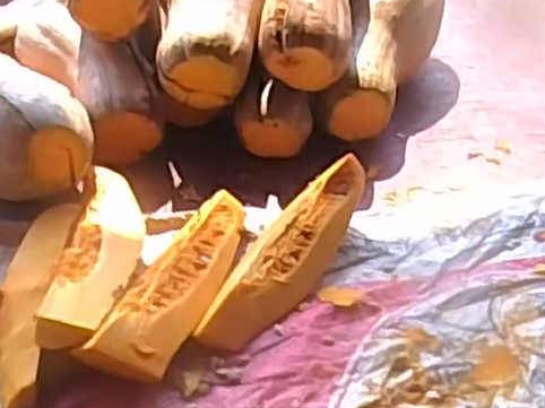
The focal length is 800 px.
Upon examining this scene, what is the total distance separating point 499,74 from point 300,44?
1.256ft

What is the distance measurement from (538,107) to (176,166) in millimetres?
465

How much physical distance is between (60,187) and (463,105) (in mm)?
519

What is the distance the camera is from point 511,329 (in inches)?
26.60

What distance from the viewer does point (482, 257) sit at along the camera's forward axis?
755mm

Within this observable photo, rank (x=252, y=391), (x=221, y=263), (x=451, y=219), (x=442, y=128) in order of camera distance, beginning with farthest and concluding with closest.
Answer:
(x=442, y=128) → (x=451, y=219) → (x=221, y=263) → (x=252, y=391)

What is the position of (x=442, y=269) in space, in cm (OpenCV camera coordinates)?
(15.9, 6.2, 74.1)

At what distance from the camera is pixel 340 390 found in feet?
2.068

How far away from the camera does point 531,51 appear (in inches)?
45.33

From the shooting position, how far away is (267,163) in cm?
93.3

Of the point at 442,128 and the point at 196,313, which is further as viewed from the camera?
the point at 442,128

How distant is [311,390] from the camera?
0.631 m

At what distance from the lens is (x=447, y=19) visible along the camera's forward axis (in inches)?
49.64

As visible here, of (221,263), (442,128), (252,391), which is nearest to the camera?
(252,391)

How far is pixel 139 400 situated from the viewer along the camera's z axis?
2.058 feet

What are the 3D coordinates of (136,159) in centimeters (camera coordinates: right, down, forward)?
(-15.3, -5.0, 91.5)

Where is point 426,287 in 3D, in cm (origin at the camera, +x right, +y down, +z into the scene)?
(14.0, 7.6, 72.1)

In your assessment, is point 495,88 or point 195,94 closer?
point 195,94

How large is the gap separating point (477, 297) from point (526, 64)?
52.0cm

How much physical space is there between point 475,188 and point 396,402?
1.035 ft

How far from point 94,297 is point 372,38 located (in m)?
0.477

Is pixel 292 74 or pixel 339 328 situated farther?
pixel 292 74

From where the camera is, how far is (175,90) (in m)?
0.858
